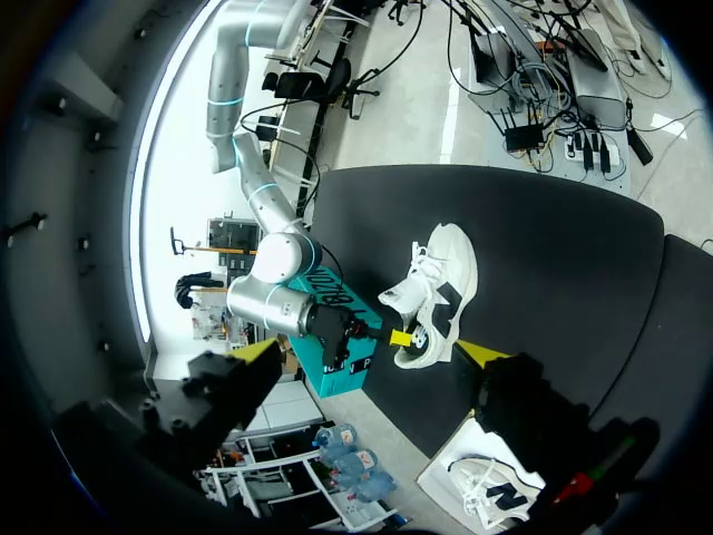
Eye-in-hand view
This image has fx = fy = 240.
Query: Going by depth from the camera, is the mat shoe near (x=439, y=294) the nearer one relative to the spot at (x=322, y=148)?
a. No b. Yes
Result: b.
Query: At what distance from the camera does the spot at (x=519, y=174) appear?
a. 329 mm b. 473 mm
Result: a.
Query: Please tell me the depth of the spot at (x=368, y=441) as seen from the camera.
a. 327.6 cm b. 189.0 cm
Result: b.
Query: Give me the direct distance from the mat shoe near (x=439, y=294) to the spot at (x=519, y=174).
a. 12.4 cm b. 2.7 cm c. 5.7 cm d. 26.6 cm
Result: d.
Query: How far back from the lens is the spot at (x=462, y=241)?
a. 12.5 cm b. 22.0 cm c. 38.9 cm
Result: c.
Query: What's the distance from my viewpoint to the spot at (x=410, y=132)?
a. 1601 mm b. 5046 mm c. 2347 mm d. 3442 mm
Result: a.
